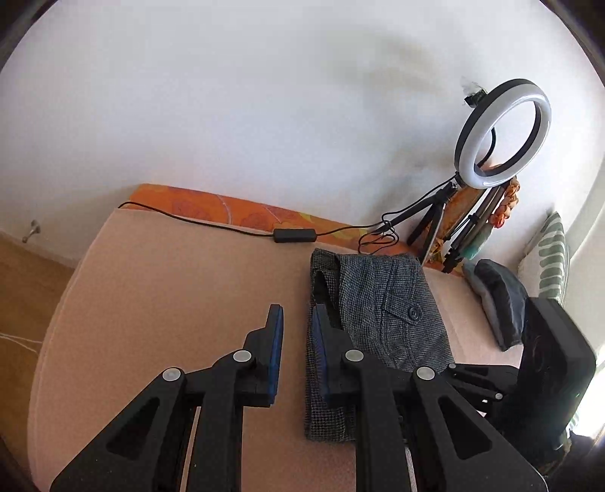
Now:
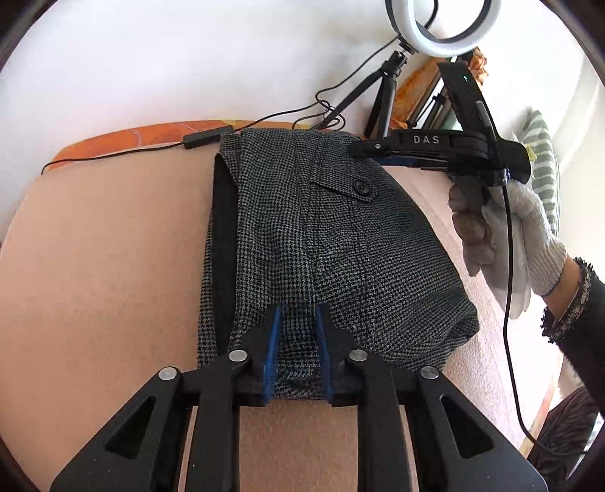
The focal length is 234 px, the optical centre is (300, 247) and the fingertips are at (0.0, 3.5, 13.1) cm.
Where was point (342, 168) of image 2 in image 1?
[404, 295]
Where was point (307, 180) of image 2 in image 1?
[380, 308]
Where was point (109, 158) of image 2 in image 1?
[201, 226]
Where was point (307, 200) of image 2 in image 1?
[379, 324]
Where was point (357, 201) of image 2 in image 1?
[408, 324]
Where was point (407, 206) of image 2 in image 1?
[438, 329]
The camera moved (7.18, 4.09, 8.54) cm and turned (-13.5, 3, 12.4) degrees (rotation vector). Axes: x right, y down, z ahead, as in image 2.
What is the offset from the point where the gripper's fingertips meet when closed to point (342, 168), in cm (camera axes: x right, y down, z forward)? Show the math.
Same point in image 1: (404, 295)
Lens distortion: too large to triangulate
Estimated depth: about 18.0 cm
Right of the camera: about 3.4 cm
Down from the camera: about -6.5 cm
From the fingertips = (right, down, depth) - fingertips = (3.4, -6.5, 18.0) - (0.0, 3.5, 13.1) = (3.4, -10.0, 4.9) cm
Between the fingers? no
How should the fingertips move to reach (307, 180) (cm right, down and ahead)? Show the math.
Same point in image 1: (380, 308)
Lens distortion: too large to triangulate
Estimated depth: about 16.5 cm
Right of the camera: about 0.6 cm
Down from the camera: about -4.9 cm
From the fingertips = (right, down, depth) - fingertips = (0.6, -4.9, 16.5) - (0.0, 3.5, 13.1) = (0.6, -8.4, 3.4) cm
Between the fingers? no
